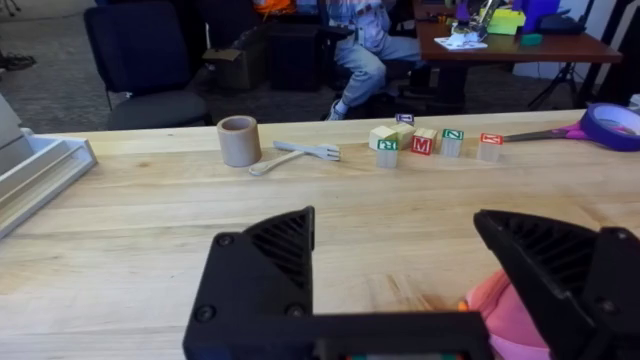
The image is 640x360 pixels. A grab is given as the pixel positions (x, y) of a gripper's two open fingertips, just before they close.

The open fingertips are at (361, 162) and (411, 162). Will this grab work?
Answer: Yes

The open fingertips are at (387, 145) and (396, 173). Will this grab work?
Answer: No

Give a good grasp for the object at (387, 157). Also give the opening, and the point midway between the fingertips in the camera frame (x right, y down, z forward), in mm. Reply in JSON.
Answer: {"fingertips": [[369, 157], [402, 159]], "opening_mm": 49, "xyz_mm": [102, -38, 536]}

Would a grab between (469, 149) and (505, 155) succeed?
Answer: Yes

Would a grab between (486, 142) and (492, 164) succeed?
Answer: Yes

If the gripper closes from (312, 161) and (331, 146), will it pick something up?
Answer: Yes

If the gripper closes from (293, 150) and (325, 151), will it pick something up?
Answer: No

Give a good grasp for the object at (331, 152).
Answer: [[301, 159], [315, 143]]

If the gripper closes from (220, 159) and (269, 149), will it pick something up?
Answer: No

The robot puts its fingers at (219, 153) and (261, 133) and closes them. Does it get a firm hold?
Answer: Yes

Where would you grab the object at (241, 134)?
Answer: [[213, 146], [265, 138]]

